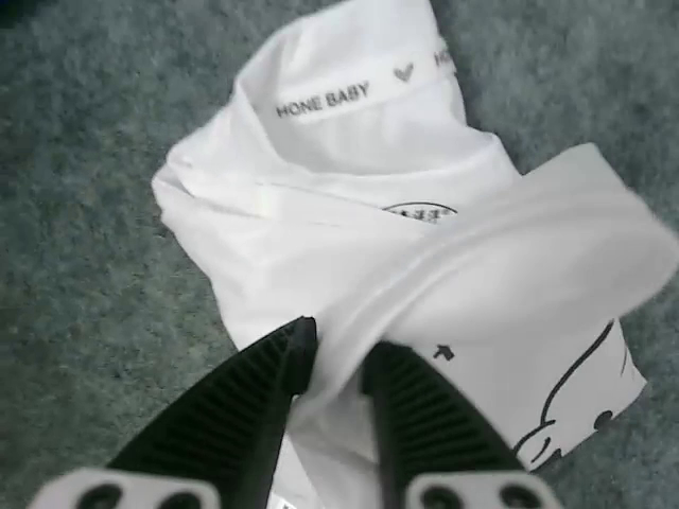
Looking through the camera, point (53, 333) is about 0.177 m away.
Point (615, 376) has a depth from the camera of 0.167 m.
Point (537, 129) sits 0.165 m from the camera.
